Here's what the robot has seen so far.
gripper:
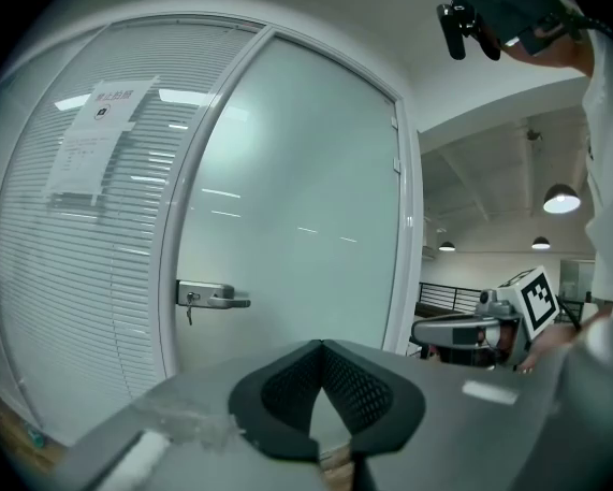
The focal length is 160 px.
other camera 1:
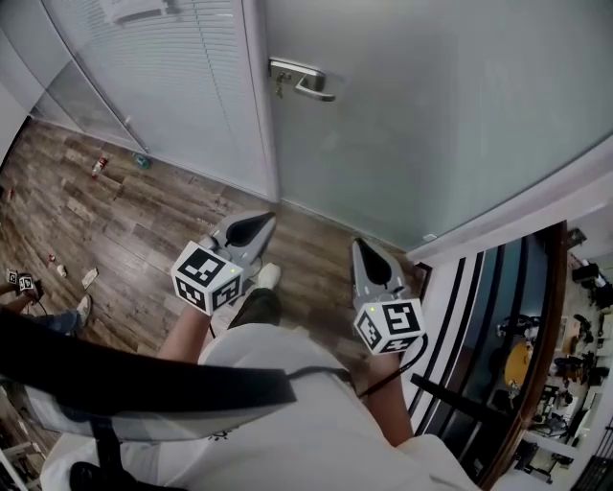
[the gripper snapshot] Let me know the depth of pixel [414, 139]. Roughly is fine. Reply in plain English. Pixel [414, 139] has a depth from the camera of 77 cm.
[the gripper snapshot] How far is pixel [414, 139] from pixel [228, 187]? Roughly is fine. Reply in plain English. Between pixel [414, 139] and pixel [228, 187], the distance is 104 cm.
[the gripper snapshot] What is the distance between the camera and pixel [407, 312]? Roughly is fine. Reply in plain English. Relative to the camera, pixel [407, 312] sits at a depth of 69 cm.
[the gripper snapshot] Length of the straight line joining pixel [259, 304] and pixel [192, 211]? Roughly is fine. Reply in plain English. In the real scene, pixel [259, 304] and pixel [192, 211] are separated by 35 cm, point to point.
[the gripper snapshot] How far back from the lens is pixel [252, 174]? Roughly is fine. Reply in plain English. The camera is separated from pixel [252, 174] by 49 cm.
